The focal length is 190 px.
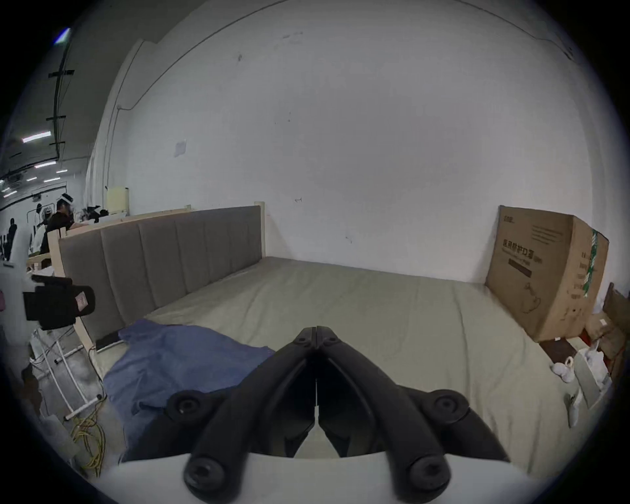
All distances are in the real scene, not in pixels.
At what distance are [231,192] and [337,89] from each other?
1063 mm

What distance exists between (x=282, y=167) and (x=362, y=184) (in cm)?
52.8

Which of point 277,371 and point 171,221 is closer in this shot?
point 277,371

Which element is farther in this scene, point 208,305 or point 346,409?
point 208,305

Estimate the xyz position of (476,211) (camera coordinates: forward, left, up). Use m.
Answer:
(0.780, -0.913, 0.233)

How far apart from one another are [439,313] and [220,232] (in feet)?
3.494

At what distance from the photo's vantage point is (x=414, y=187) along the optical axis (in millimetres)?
888

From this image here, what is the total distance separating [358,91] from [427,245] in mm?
1009

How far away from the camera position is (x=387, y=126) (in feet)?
2.777

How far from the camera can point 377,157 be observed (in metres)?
0.917

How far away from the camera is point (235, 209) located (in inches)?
37.60

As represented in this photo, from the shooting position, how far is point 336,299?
736 mm

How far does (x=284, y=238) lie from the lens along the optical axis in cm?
124.4

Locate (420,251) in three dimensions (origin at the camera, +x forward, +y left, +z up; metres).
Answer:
(0.959, -0.603, 0.005)

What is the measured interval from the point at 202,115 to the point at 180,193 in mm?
829

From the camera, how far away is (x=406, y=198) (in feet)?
3.021

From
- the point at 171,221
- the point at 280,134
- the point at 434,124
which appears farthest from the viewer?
the point at 280,134

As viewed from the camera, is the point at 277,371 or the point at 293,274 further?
the point at 293,274

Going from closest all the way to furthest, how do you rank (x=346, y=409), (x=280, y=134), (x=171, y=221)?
(x=346, y=409), (x=171, y=221), (x=280, y=134)

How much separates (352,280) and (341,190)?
0.512 meters

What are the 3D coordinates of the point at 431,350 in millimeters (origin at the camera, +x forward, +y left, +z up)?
(423, -337, -285)

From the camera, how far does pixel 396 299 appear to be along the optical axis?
729 millimetres

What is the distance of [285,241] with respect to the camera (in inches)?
49.16
